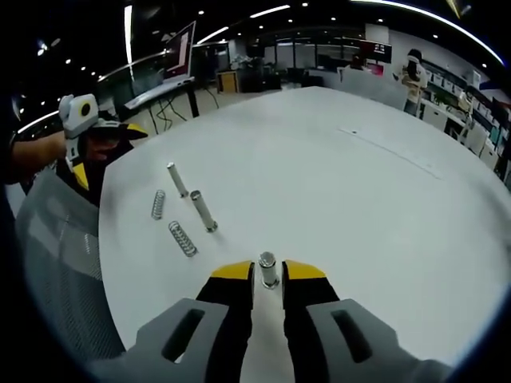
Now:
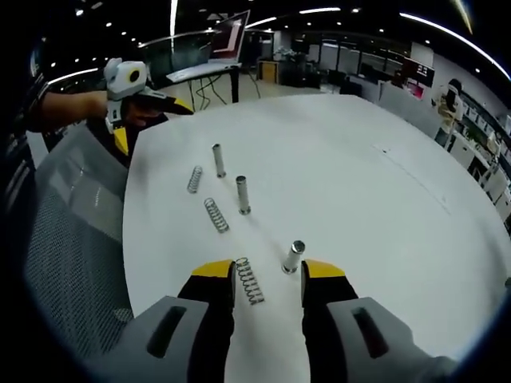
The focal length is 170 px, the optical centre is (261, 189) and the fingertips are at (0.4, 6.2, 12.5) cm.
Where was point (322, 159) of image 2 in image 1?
[288, 154]
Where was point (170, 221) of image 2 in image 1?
[141, 253]
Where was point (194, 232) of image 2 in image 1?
[164, 260]
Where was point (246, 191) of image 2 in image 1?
[205, 206]
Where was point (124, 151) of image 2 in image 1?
[85, 186]
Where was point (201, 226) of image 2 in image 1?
[171, 252]
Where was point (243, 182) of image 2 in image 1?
[198, 197]
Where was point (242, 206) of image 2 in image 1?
[206, 223]
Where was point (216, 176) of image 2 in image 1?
[179, 197]
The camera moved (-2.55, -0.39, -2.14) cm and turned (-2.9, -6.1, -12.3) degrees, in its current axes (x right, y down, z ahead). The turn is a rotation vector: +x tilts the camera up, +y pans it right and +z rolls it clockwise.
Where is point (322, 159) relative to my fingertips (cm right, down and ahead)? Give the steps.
Same point in image 1: (288, 154)
Lens distortion: small
Corrected for the turn = (288, 154) rotated by (2.9, 6.1, 12.3) degrees = (315, 153)
Parallax in x = 315 - 322 = -7 px, too small to triangulate
Depth by eye ~ 32.1 cm
Right of the camera ~ 12.1 cm
Down from the camera ~ -6.2 cm
From the fingertips = (right, down, depth) - fingertips = (12.1, -6.2, 32.1) - (0.4, 6.2, 12.5) = (11.7, -12.4, 19.6) cm
Between the fingers? no
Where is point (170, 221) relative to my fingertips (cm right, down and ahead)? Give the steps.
Same point in image 1: (141, 253)
Lens distortion: too large to triangulate
Depth by eye ~ 21.3 cm
Right of the camera ~ -13.0 cm
Down from the camera ~ 4.5 cm
From the fingertips = (right, down, depth) - fingertips = (-13.0, 4.5, 21.3) - (0.4, 6.2, 12.5) = (-13.4, -1.7, 8.8) cm
Between the fingers? no
